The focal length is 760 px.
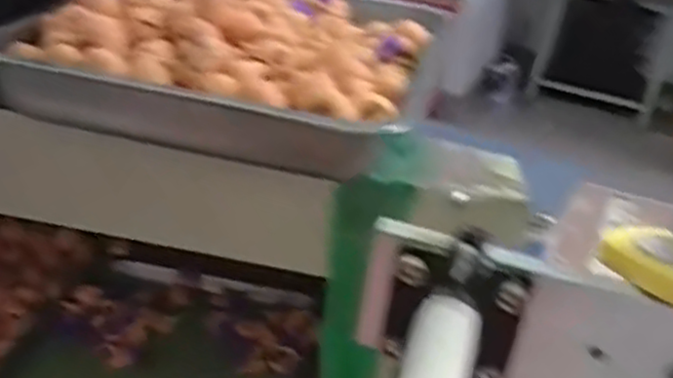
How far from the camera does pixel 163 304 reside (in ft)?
2.355

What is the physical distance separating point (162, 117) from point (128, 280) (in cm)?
37.7

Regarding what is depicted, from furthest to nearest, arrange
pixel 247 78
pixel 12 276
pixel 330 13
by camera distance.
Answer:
pixel 12 276, pixel 330 13, pixel 247 78

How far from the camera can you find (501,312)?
30.7cm

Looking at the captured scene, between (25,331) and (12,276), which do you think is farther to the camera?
(12,276)

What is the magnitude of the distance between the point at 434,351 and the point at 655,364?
0.112 m

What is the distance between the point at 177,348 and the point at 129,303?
3.53 inches

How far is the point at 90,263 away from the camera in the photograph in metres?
0.785

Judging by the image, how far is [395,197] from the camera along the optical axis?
1.439 feet

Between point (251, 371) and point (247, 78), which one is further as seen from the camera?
point (251, 371)

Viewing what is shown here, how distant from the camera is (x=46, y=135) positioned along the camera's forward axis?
0.478 metres

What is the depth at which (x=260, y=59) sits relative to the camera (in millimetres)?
440

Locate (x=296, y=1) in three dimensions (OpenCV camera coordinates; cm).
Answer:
(-3.2, -14.6, 61.7)

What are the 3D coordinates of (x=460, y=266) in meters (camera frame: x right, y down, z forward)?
(0.045, 0.029, 0.278)

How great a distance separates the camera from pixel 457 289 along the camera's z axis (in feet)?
0.924

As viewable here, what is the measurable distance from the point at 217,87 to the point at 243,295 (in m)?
0.380

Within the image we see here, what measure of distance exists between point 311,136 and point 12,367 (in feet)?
1.261

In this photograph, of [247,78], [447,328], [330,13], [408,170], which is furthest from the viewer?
[330,13]

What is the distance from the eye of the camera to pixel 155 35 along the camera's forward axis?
0.460 metres

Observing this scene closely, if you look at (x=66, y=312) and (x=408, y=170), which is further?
(x=66, y=312)

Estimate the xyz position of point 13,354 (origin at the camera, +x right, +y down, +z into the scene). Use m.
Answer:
(-0.275, 0.141, 0.635)

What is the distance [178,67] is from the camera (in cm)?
42.0

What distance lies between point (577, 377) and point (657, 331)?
3.9 centimetres
